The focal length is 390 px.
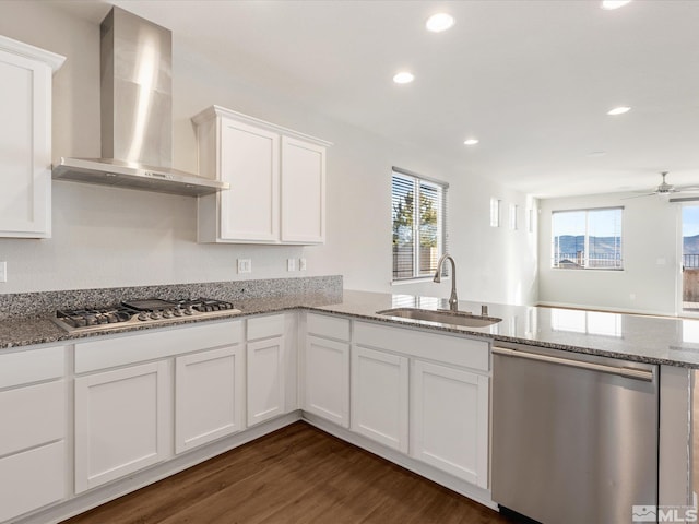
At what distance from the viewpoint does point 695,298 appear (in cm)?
795

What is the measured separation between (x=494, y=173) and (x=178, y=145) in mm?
5182

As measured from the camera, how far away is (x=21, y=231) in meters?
1.85

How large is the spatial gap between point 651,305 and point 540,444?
8.47m

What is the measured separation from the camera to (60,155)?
2.21 m

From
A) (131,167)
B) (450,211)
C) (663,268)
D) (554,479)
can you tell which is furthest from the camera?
(663,268)

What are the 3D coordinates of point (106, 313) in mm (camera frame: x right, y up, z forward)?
(-1251, -267, 1982)

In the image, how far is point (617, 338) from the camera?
5.48 ft

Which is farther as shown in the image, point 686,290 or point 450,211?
point 686,290

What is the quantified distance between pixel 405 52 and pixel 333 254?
193 centimetres

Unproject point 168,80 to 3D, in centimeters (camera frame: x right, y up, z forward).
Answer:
(-115, 116, 246)

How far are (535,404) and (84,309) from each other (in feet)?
7.92

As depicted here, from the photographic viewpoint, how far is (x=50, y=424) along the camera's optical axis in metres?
1.71

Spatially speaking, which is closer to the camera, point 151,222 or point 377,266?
point 151,222

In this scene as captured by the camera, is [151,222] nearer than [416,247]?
Yes

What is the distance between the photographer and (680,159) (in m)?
5.52

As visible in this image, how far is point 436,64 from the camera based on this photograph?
2.80 m

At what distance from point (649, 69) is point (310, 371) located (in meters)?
3.34

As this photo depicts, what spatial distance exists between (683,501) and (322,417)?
1913 millimetres

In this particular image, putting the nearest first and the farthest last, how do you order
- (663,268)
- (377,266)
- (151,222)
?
(151,222) < (377,266) < (663,268)

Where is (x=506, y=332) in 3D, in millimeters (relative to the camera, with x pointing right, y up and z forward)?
(746, -335, 1834)

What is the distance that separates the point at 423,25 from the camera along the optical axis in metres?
2.31

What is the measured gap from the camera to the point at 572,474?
1.60 metres
